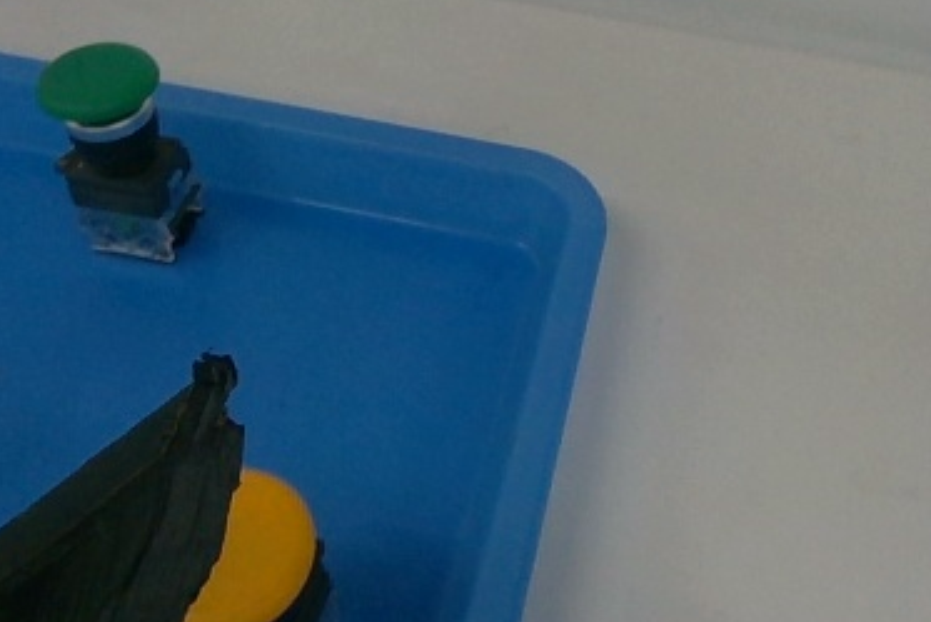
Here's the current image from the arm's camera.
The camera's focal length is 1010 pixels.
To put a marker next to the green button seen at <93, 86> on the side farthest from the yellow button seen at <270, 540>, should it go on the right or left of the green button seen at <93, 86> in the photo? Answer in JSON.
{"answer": "left"}
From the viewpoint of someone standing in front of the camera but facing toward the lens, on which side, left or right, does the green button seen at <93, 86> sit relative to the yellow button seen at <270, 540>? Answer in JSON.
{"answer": "right"}
